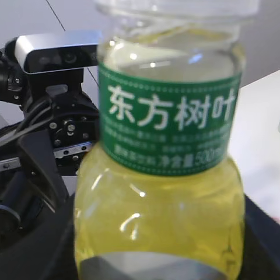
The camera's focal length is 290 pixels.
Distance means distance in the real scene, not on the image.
Find the distance between the point at (71,246) and the point at (249,249). -> 5.0 centimeters
What's the camera depth reading for the point at (137,223)? -> 8.0 centimeters
What depth would a depth sensor at the camera report for the point at (249,249)? -> 8.0 centimeters
Which is closer to where the photo was taken from, the point at (3,111) or the point at (188,232)? -> the point at (188,232)
